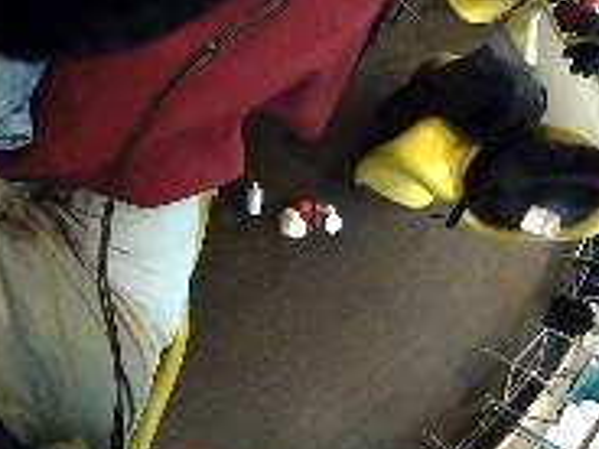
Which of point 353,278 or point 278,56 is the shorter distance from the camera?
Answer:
Point 278,56.
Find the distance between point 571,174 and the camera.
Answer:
~0.371 meters.
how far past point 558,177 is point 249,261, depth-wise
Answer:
~0.750 meters.
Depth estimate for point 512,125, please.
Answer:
~0.483 meters.
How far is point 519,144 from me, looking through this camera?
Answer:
~0.502 meters.
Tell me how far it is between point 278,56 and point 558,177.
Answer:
~0.712 meters.
